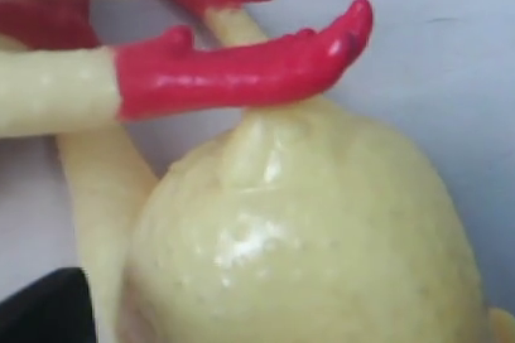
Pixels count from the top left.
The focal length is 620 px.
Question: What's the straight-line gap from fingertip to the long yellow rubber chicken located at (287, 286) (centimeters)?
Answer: about 1.4 centimeters

